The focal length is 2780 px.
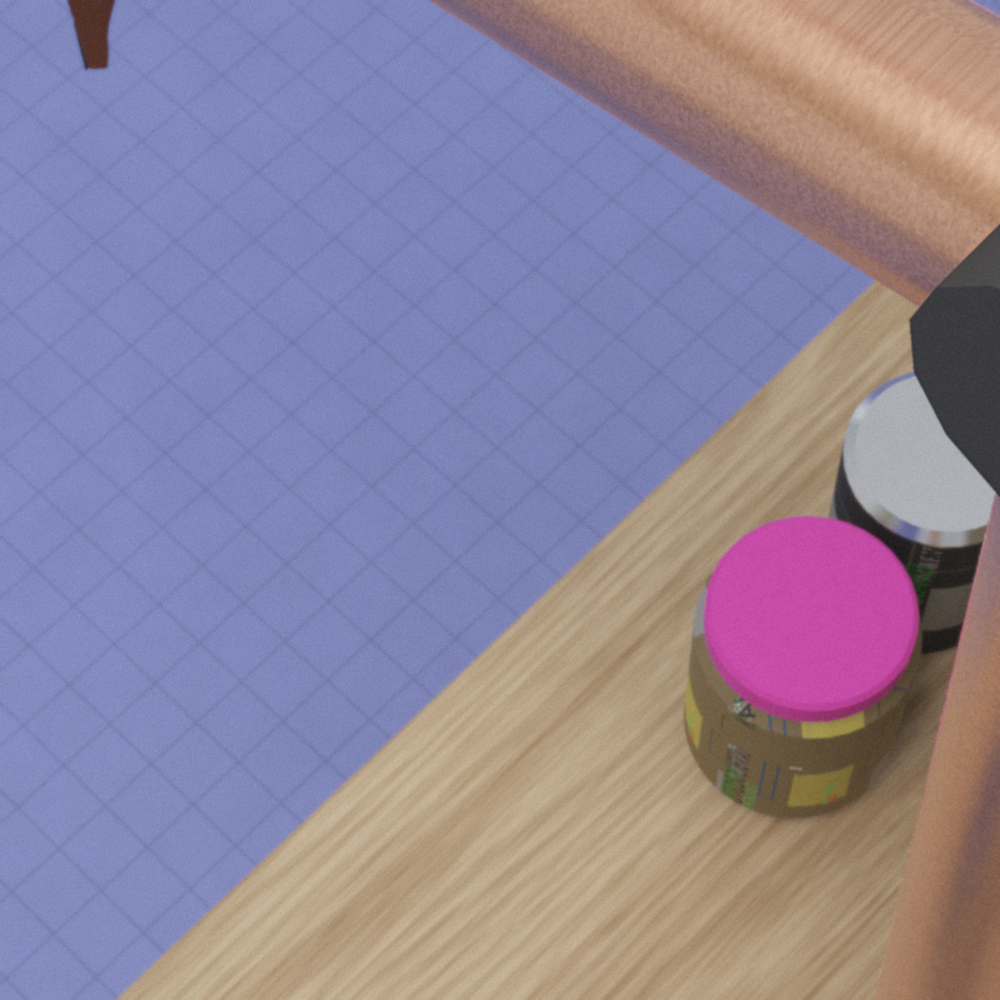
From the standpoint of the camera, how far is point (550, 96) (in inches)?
82.95

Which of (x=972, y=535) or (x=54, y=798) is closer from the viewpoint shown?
(x=972, y=535)

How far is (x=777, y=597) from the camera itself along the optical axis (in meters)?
1.003

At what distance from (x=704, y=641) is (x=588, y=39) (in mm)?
518

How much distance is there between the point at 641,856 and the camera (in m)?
1.076

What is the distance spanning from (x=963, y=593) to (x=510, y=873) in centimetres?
20.5

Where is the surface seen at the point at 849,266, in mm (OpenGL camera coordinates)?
(256, 171, -2036)

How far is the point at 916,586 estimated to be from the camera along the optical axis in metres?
1.050

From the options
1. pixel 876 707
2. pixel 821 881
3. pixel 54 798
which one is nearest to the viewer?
pixel 876 707

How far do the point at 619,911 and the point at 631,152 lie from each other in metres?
1.101

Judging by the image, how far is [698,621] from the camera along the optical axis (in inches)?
40.12

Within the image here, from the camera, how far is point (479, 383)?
1998mm

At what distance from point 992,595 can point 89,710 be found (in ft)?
4.549

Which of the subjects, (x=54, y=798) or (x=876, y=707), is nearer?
(x=876, y=707)

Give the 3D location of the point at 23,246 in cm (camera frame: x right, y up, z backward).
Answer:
(-35.3, 18.8, -205.6)

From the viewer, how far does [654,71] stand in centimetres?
50.9

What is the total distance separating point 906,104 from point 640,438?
149.7 cm

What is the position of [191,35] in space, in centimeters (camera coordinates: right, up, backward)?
(-23.7, 35.7, -213.7)

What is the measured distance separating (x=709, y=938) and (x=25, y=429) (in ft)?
3.412

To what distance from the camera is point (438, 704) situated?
3.628 ft

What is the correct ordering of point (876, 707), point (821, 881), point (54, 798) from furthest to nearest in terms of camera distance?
point (54, 798)
point (821, 881)
point (876, 707)

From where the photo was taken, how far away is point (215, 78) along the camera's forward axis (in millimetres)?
2119

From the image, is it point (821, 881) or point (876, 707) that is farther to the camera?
point (821, 881)
